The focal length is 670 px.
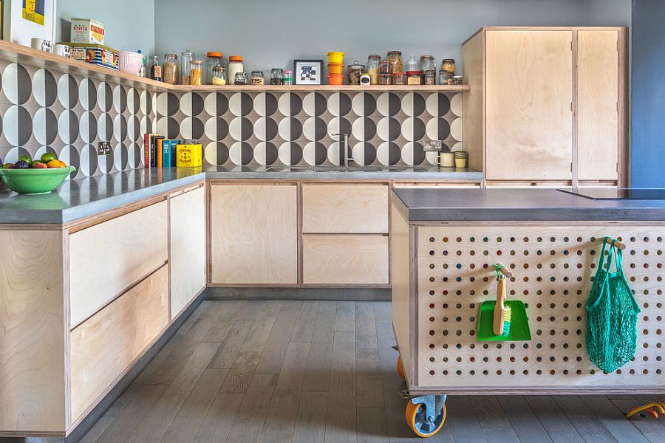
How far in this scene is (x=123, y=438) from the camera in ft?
7.85

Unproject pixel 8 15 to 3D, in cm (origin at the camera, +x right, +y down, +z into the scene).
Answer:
(-142, -90, 291)

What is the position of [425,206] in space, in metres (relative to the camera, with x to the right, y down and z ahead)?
(0.33, -0.05, 2.36)

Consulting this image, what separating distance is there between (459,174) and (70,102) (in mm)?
2428

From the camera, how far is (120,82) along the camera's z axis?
13.9 ft

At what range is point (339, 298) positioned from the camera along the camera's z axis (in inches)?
180

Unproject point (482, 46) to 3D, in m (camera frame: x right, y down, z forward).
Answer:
(1.00, -1.17, 4.42)

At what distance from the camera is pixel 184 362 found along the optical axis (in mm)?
3246

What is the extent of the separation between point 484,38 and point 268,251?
2018 millimetres

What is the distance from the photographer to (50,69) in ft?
11.0

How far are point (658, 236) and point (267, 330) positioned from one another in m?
2.19

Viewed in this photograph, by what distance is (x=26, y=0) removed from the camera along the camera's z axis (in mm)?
3057

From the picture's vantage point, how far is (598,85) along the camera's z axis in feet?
14.5

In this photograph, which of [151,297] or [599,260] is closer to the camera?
[599,260]

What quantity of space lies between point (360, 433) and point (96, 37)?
257cm

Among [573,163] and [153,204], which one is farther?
[573,163]

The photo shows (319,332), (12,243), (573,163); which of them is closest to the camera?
(12,243)

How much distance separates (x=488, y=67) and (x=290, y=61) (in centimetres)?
153

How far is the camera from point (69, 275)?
86.4 inches

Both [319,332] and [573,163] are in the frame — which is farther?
[573,163]

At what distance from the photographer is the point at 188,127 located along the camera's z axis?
16.8 feet

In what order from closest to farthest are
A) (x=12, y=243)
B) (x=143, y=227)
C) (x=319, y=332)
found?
(x=12, y=243) → (x=143, y=227) → (x=319, y=332)

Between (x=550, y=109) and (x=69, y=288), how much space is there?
3.37 meters
